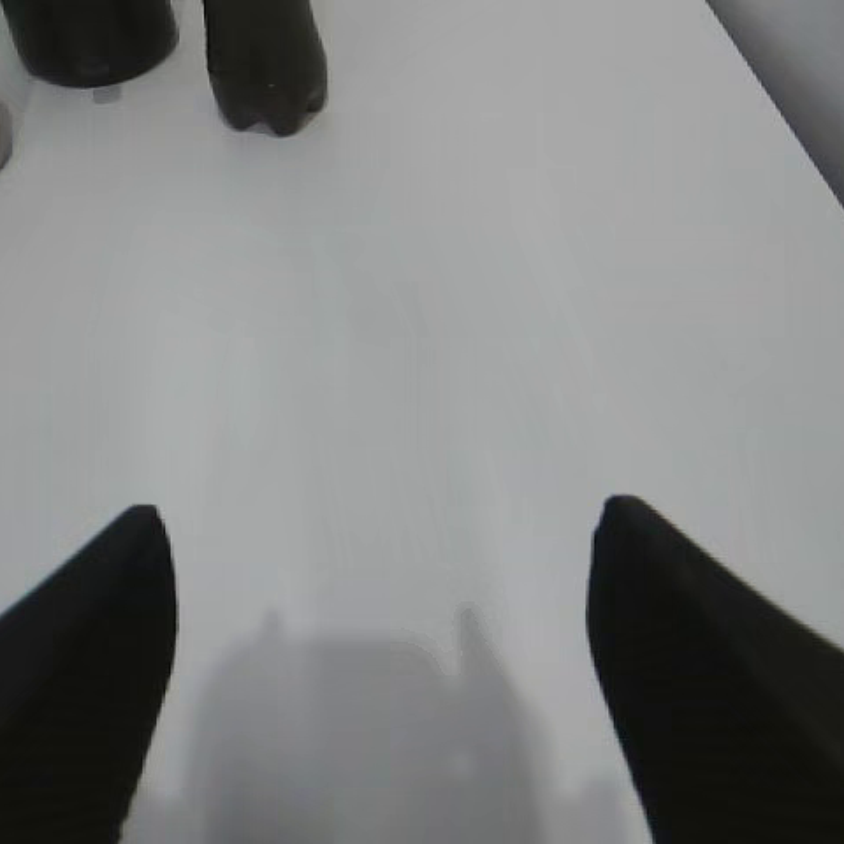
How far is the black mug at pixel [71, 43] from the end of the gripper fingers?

Estimated at 41.2 centimetres.

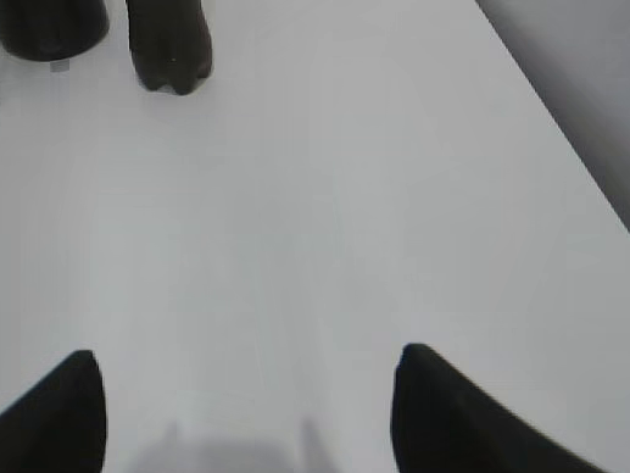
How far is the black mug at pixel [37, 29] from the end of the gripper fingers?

Estimated at 41.1 centimetres.

